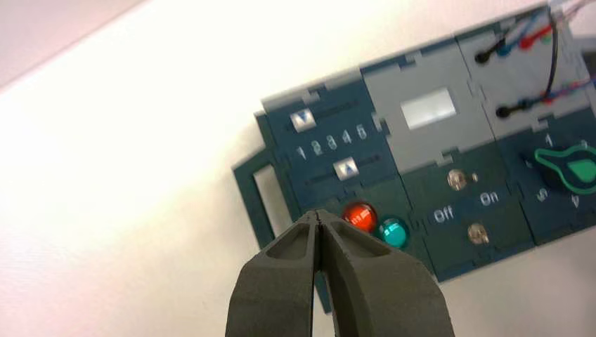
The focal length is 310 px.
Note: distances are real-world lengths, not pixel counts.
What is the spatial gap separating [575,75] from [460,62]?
11.2 cm

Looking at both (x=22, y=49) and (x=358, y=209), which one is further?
(x=22, y=49)

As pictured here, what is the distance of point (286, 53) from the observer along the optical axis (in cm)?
37.9

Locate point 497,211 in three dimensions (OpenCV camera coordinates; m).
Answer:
(0.188, 0.038, 0.285)

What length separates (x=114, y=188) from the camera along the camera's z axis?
369 mm

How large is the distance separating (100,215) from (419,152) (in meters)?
0.370

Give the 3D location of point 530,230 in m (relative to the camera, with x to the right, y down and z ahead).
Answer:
(0.221, 0.057, 0.285)

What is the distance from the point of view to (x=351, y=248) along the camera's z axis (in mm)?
95

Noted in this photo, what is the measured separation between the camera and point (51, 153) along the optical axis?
371 millimetres

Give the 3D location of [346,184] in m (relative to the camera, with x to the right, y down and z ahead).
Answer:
(0.045, 0.013, 0.284)

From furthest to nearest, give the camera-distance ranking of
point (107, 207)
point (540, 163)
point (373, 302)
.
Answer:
point (107, 207) > point (540, 163) > point (373, 302)

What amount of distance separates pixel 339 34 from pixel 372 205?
0.227 meters

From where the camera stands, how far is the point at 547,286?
1.203ft

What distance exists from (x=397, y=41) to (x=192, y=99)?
0.873 ft

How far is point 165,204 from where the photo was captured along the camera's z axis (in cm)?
36.8

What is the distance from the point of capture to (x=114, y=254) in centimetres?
36.5

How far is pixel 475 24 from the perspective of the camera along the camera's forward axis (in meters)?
0.384

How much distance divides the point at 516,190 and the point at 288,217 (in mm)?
236

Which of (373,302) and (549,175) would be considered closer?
(373,302)

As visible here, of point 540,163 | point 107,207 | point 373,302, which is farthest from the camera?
point 107,207

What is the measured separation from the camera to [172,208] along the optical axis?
36.8 cm

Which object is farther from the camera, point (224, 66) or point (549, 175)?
point (224, 66)

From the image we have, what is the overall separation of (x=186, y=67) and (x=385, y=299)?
0.380 meters
